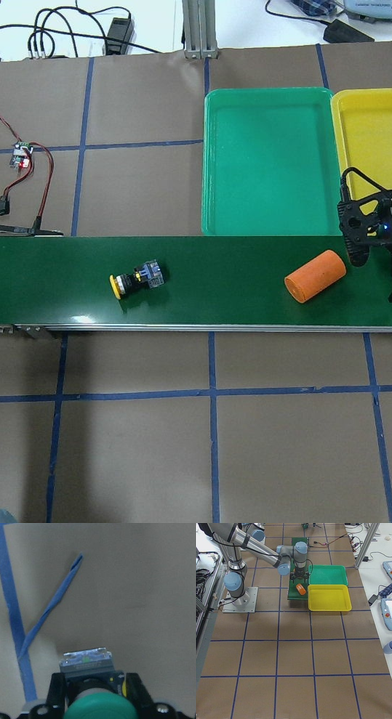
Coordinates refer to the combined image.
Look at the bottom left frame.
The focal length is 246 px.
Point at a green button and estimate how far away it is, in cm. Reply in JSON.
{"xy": [100, 711], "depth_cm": 11.1}
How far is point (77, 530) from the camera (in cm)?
18.9
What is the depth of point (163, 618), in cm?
19.8
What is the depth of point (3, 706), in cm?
20.3
